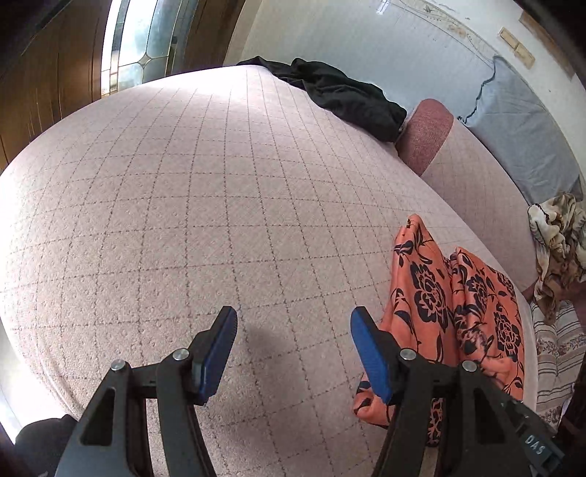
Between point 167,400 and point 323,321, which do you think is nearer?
point 167,400

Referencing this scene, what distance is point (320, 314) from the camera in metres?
0.168

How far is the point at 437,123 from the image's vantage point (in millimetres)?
448

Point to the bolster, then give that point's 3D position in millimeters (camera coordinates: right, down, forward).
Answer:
[473, 176], at (504, -209, 449)

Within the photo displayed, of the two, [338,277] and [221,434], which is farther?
[338,277]

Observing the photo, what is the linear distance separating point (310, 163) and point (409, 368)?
275 mm

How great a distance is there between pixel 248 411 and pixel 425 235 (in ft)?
0.894

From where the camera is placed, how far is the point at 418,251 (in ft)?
0.789

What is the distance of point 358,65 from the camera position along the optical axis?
638 mm

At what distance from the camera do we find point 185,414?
4.5cm

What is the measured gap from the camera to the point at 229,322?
0.105m

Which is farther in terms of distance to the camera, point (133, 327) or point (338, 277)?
point (338, 277)

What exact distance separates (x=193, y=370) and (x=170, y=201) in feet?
0.497

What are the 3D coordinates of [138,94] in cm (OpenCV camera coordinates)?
(-27.4, -28.2, 25.7)

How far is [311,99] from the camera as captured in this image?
445 millimetres

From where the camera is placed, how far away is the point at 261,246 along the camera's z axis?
18.1 cm

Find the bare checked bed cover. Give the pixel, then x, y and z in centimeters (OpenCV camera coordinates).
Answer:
[220,206], at (-6.3, -4.0, 18.8)

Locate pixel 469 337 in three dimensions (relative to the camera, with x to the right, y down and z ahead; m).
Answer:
(0.188, 0.090, 0.169)

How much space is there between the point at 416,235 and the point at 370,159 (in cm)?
21.6

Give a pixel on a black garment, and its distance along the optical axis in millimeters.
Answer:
(352,95), 411 millimeters
